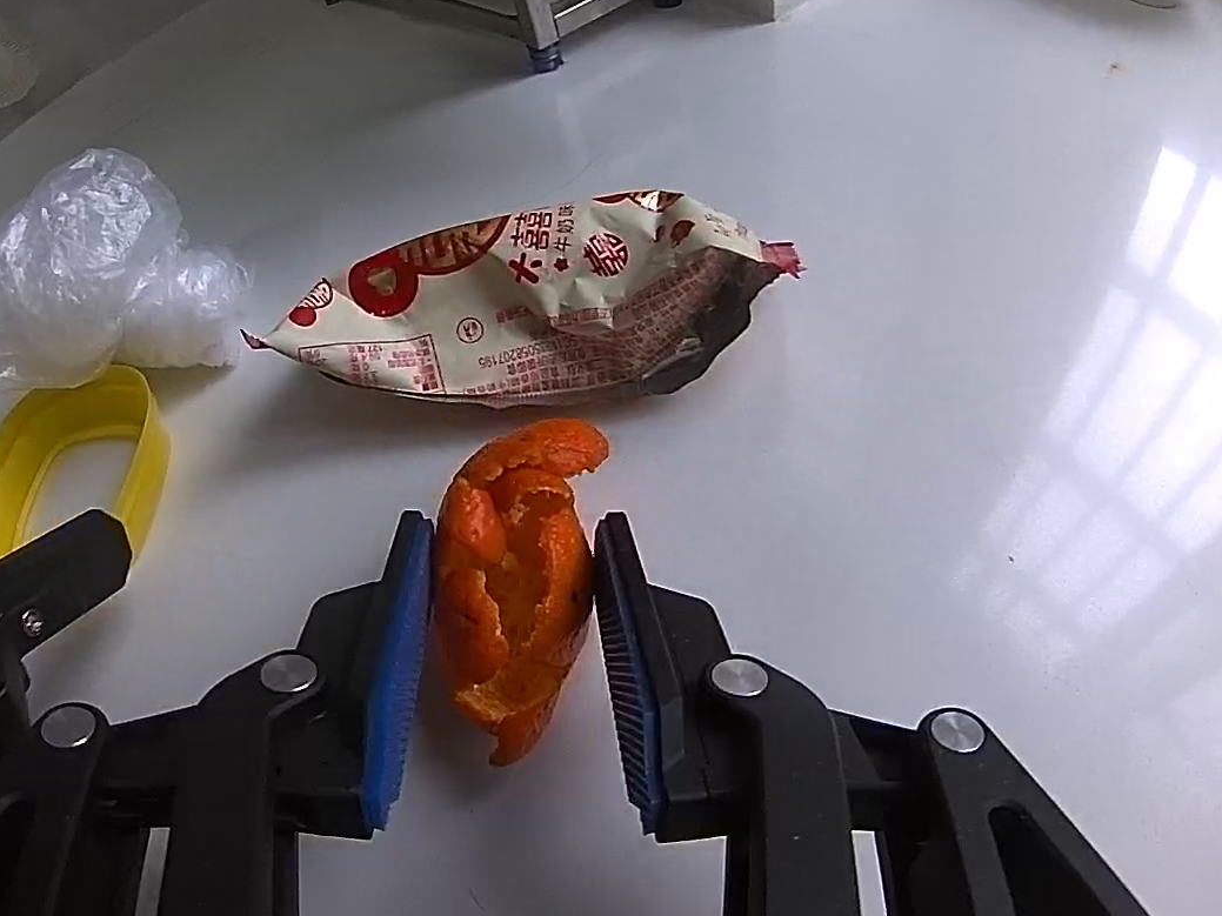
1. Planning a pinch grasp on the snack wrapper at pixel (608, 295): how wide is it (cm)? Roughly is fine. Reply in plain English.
4 cm wide.
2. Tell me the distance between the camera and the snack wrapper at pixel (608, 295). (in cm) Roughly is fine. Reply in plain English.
I'd say 15 cm.
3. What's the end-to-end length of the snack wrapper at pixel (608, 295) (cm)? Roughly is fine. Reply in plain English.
11 cm.
